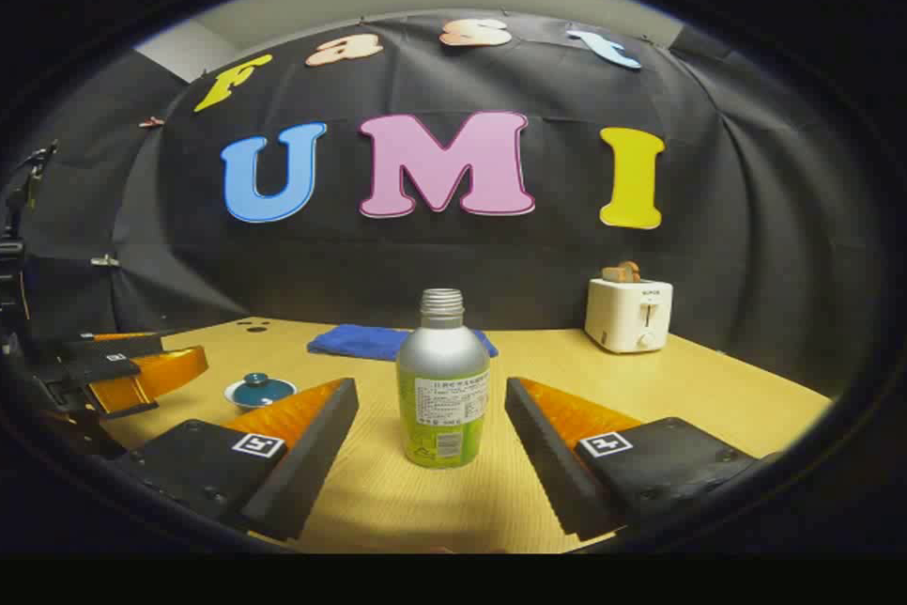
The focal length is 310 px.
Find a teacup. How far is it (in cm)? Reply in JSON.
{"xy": [259, 390], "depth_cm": 27.8}
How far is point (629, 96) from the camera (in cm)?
44.7
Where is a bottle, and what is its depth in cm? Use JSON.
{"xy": [441, 380], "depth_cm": 19.6}
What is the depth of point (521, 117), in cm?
52.9
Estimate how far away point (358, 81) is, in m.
0.551
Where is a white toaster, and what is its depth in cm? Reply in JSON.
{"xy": [628, 314], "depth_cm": 45.6}
